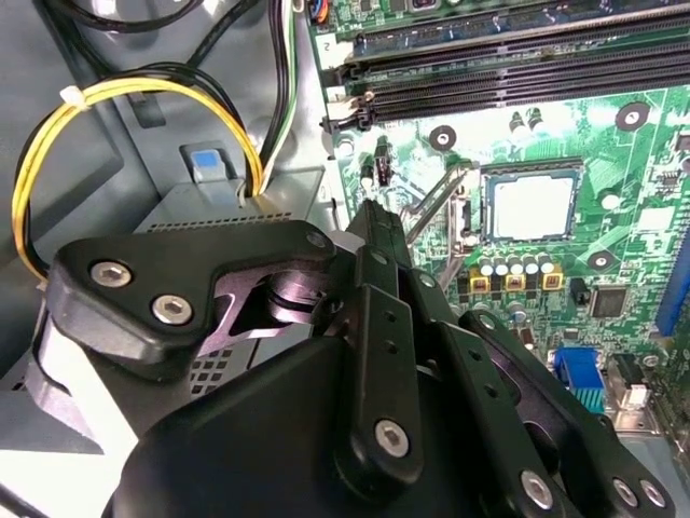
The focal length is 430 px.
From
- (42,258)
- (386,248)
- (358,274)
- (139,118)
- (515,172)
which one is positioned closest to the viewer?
(358,274)

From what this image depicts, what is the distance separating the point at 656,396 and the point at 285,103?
258 mm

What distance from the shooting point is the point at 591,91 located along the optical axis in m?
0.16

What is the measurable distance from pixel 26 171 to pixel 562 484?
0.17 m

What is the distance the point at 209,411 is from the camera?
0.202 ft

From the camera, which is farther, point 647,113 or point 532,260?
point 532,260

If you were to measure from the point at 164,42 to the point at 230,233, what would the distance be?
0.455 feet

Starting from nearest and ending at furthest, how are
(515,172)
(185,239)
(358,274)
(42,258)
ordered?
(185,239) < (358,274) < (42,258) < (515,172)

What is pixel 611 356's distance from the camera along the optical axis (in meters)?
0.25

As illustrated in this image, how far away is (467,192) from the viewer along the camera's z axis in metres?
0.20

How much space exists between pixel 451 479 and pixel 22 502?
14.1 centimetres

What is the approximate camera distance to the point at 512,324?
25.1 cm

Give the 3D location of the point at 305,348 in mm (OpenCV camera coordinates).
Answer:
(-7, 18, 83)

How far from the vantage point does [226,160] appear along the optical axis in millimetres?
222

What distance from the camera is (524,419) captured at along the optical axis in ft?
0.34

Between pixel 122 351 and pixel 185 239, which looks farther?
pixel 185 239

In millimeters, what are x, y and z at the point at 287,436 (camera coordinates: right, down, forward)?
(-9, 27, 64)

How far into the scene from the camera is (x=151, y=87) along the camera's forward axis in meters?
0.14

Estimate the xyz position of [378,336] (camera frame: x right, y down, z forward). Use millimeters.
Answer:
(7, 16, 85)

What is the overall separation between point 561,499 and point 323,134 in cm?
17.5

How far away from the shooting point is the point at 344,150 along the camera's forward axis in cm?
19.6

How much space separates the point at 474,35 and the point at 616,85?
66 millimetres

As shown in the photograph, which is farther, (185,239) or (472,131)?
(472,131)
